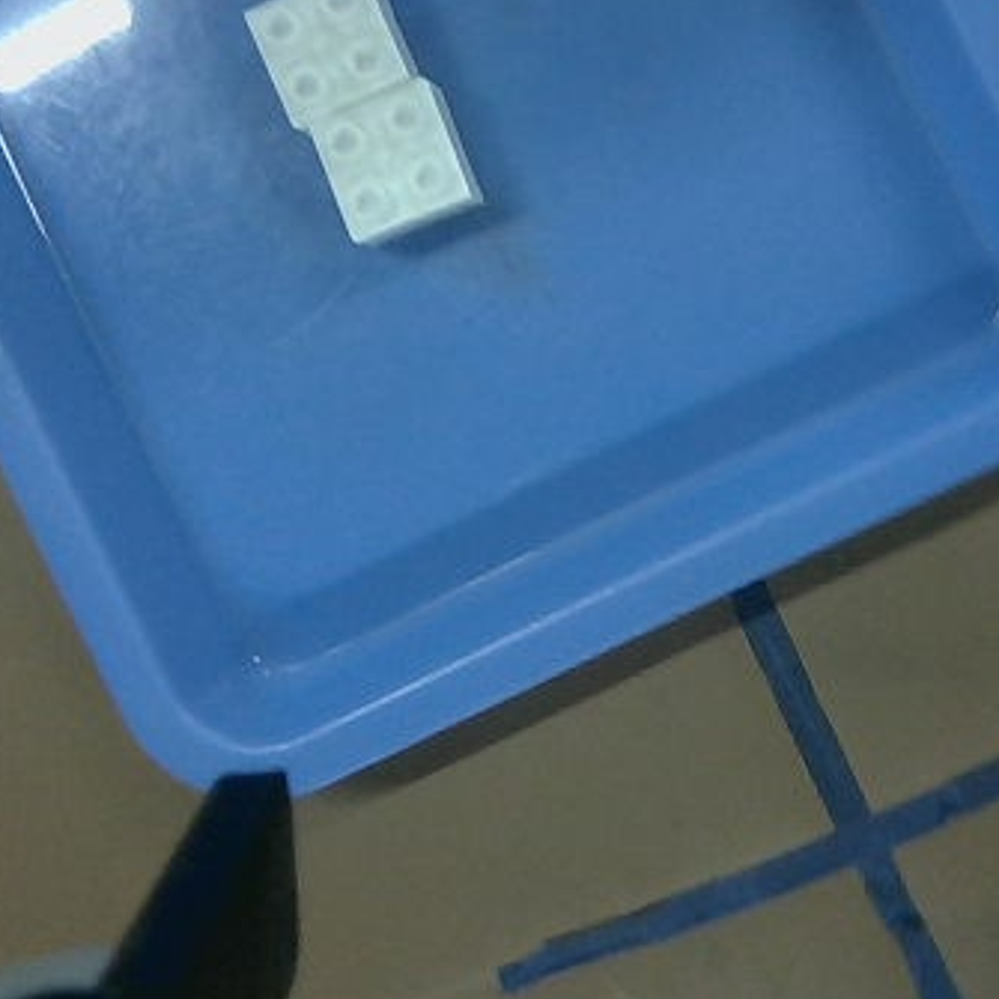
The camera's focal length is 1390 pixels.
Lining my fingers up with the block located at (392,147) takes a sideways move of 65 millimeters to the left.
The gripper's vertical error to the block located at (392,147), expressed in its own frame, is 74 millimeters up.
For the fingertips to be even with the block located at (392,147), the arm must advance 191 millimeters.
